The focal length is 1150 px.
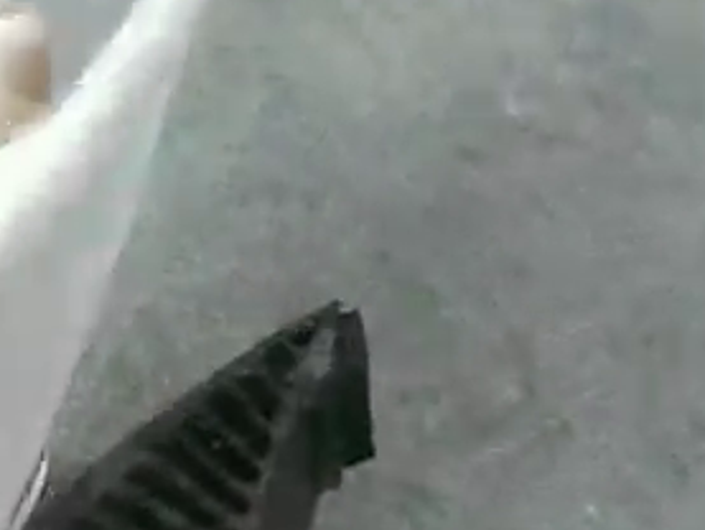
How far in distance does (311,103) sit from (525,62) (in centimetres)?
6.1

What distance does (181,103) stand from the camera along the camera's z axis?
0.302 metres

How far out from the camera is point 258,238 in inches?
11.96

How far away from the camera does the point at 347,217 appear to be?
0.307m

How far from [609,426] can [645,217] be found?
0.191 feet

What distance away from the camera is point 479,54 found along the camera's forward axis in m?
0.312

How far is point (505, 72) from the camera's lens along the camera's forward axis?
1.028 feet

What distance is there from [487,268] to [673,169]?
61mm

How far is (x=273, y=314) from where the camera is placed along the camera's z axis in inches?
11.96

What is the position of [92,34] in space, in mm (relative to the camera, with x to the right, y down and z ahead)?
(-66, -59, 300)

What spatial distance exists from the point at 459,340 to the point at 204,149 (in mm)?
84

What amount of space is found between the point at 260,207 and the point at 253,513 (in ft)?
0.680

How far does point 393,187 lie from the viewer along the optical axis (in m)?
0.308

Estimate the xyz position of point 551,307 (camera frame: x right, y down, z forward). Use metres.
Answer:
(0.054, 0.012, 0.313)

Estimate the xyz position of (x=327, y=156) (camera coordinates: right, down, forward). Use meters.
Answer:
(-0.007, -0.029, 0.306)

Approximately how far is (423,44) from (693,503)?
14.6 cm

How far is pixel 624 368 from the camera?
315 mm

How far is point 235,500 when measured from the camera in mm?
103
